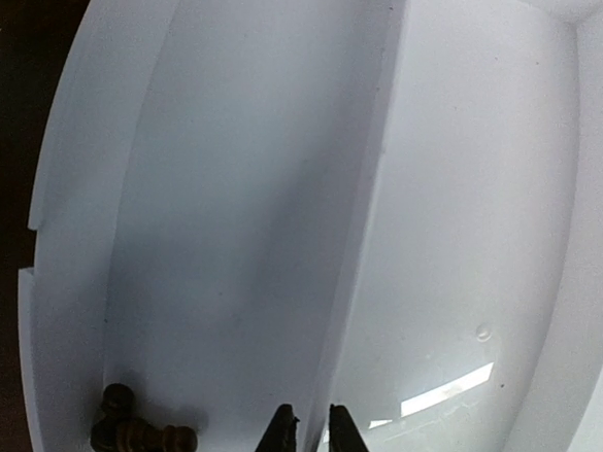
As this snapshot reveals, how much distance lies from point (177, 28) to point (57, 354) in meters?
0.139

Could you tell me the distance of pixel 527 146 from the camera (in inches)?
4.04

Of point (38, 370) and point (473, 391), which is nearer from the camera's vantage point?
point (38, 370)

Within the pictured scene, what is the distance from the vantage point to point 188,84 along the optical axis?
12.5cm

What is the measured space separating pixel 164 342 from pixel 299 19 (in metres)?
0.137

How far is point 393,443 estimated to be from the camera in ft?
0.356

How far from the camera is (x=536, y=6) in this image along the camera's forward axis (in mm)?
110

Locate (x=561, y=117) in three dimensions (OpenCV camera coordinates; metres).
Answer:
(0.098, -0.042, 0.102)

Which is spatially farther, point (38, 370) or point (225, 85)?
point (225, 85)

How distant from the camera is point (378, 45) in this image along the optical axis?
0.116 meters

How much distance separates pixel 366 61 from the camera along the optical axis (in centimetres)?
11.7

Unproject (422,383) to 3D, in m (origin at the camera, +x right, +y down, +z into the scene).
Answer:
(0.044, 0.057, 0.112)

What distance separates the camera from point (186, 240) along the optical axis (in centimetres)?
12.3

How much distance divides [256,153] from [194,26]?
0.066 m

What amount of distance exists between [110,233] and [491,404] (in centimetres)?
16.4

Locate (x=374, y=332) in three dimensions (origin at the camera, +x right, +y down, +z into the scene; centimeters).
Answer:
(2.6, 3.7, 11.6)

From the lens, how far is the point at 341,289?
119mm

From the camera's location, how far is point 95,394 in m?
0.120

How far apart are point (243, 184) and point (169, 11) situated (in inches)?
3.41

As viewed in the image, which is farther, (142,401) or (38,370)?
(142,401)
